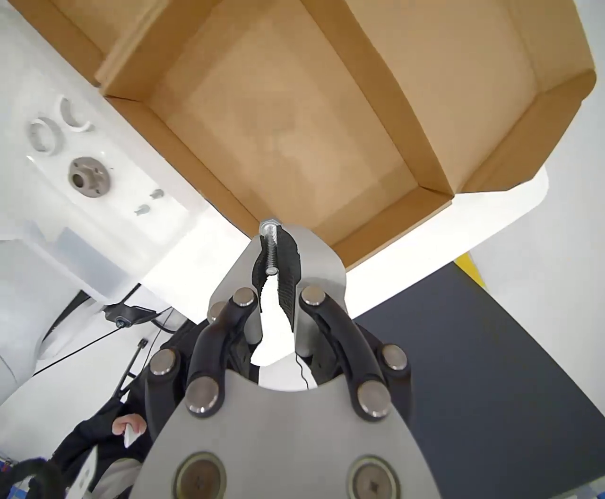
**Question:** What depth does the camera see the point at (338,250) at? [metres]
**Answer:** Measured from the camera, the point at (338,250) is 0.320 m away.

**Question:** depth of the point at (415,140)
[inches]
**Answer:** The distance between the lens and the point at (415,140) is 9.1 in.

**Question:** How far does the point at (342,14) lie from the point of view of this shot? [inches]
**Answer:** The distance between the lens and the point at (342,14) is 7.1 in.

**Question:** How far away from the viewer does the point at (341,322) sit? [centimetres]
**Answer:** The camera sees the point at (341,322) at a depth of 7.6 cm.

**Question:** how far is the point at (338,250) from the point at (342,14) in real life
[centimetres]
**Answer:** The estimated distance from the point at (338,250) to the point at (342,14) is 25.2 cm.

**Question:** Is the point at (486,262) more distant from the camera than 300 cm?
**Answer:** No.

